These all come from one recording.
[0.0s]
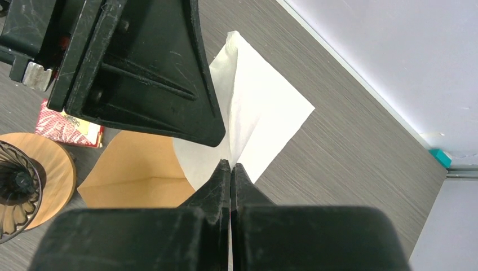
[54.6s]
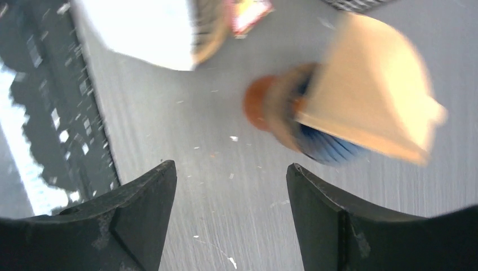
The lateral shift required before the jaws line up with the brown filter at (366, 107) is 11.3 centimeters to the right.
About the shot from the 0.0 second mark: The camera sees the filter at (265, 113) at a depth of 15.5 centimeters.
